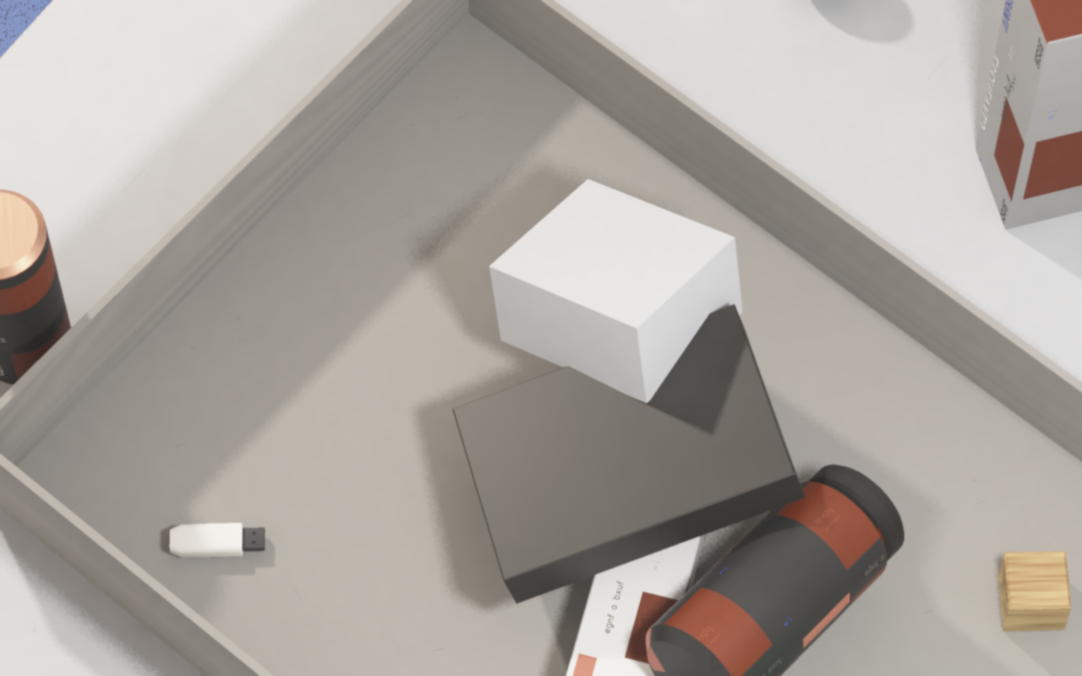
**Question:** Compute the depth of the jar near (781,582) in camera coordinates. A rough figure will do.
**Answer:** Around 2.0 m

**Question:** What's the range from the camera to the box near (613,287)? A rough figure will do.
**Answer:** Around 2.0 m

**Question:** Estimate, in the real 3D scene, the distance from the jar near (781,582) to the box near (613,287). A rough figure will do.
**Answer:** Around 0.2 m

